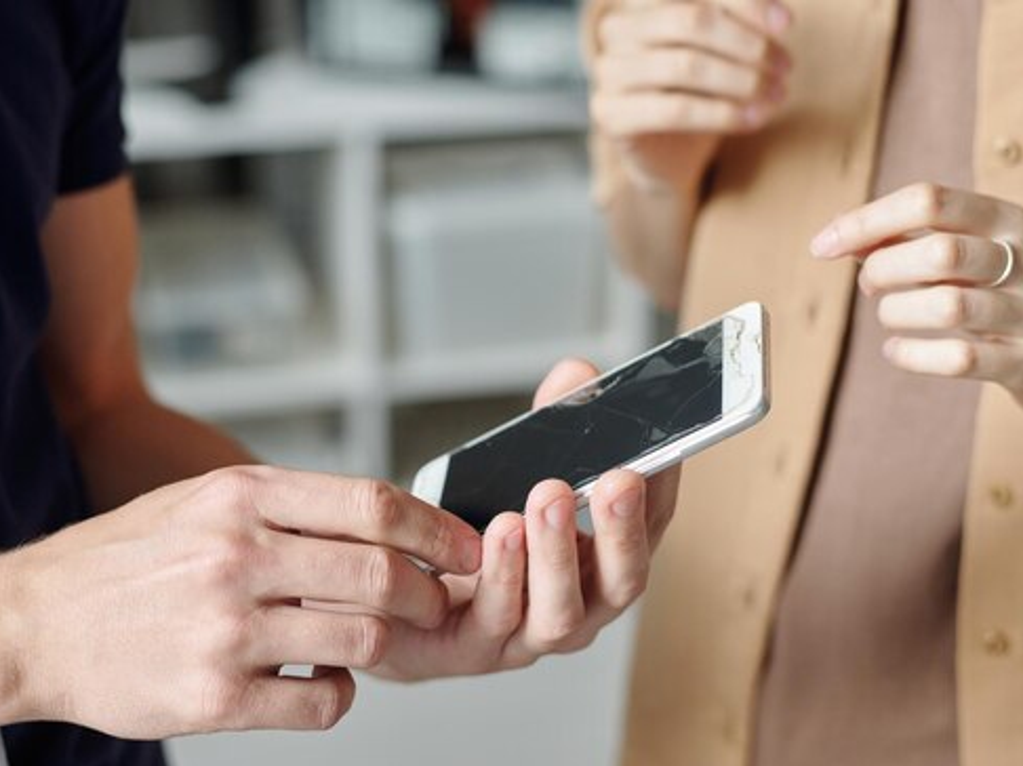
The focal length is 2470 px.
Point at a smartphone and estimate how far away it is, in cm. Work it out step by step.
Location: (615, 421)
Edges: (430, 501), (767, 354)
Span in the image = √((767 − 430)² + (501 − 354)²) = 368 px
Actual span ≈ 13.4 cm
Distance from the camera = focal length × actual span / span in the image = 2470 × 13.4 / 368 = 89.9 cm
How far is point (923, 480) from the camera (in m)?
1.024
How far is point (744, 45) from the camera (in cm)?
101.7
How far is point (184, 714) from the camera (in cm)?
82.0
